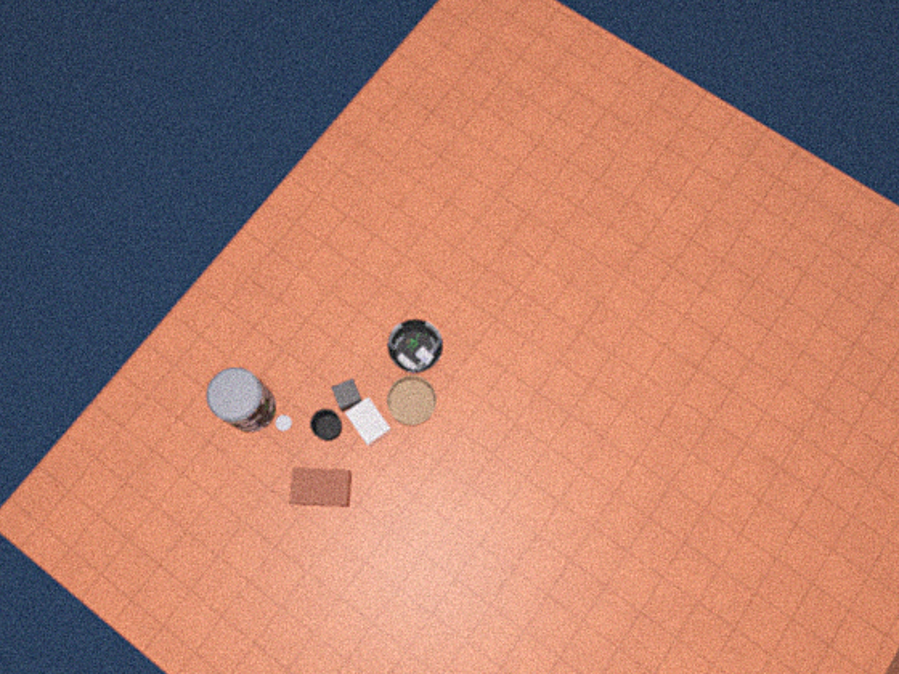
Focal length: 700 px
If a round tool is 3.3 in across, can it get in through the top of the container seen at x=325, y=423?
no
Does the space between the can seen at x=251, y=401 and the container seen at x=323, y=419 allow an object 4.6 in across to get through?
no
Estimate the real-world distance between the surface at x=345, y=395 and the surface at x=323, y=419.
about 2.2 in
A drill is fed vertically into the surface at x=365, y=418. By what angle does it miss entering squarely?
about 0 degrees
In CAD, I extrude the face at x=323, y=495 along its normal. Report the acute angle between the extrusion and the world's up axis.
about 1 degree
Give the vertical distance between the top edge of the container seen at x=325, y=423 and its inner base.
about 1.6 in
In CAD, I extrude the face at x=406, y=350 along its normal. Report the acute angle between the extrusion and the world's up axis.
about 1 degree
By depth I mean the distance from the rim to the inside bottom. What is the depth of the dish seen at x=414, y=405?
about 0.9 in
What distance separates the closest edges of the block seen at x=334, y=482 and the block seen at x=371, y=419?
about 1.7 in
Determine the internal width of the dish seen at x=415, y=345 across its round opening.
about 3.2 in
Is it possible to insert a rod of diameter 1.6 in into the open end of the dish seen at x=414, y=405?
yes
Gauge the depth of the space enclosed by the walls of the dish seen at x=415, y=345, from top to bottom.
about 0.9 in
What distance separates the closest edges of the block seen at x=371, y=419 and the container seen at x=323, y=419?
about 0.4 in
